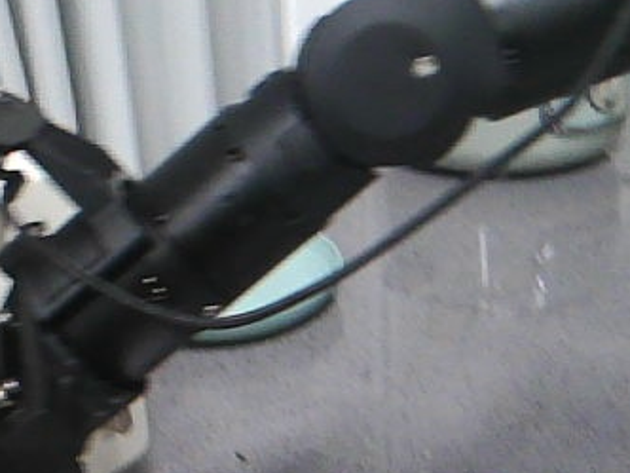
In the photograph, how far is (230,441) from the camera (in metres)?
0.551

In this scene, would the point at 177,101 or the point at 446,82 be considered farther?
the point at 177,101

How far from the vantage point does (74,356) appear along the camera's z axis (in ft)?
0.972

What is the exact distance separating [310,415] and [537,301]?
0.654ft

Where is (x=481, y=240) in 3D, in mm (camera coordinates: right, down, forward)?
(131, 4, 770)

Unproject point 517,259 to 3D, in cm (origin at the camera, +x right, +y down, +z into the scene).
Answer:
(15.2, 1.8, 73.4)

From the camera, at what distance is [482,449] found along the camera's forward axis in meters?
0.529

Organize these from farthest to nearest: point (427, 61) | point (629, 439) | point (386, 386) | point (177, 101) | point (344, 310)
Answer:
point (177, 101), point (344, 310), point (386, 386), point (629, 439), point (427, 61)

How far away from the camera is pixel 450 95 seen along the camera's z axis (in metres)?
0.283

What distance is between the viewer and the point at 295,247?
313mm

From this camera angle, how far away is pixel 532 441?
1.748ft

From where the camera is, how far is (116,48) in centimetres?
77.5

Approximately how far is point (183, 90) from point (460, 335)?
1.198ft

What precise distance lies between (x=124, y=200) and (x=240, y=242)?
0.041m

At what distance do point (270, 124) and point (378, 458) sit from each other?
0.933 feet

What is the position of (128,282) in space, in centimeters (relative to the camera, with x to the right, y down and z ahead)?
(-6.0, 1.5, 29.9)

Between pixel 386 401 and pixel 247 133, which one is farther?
pixel 386 401

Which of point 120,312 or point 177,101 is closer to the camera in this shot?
point 120,312

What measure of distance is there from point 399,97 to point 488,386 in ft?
1.108

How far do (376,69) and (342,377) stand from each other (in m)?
0.352

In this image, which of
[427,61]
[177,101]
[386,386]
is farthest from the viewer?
[177,101]

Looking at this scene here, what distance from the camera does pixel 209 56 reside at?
868 mm

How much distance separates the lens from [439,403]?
571mm
